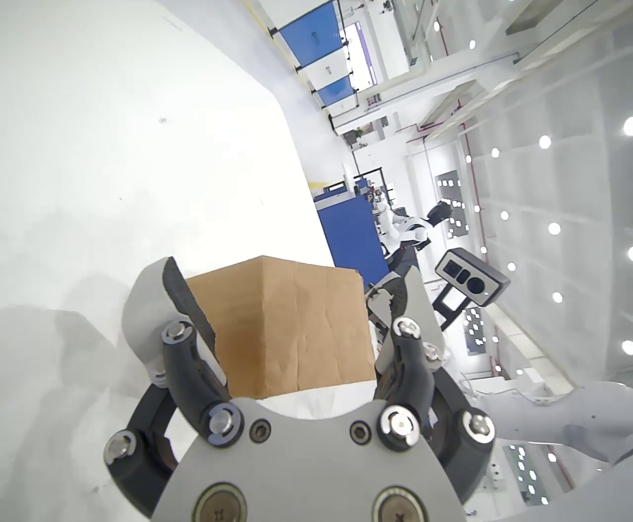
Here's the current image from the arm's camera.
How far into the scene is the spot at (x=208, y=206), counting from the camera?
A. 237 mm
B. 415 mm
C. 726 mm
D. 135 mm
A
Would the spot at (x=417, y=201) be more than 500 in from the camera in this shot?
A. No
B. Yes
A
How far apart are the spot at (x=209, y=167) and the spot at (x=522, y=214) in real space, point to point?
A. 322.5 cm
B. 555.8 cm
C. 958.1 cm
C
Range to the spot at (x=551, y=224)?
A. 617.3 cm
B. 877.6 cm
A
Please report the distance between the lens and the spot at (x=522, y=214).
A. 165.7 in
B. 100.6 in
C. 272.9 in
C
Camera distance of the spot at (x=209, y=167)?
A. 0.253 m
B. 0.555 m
A
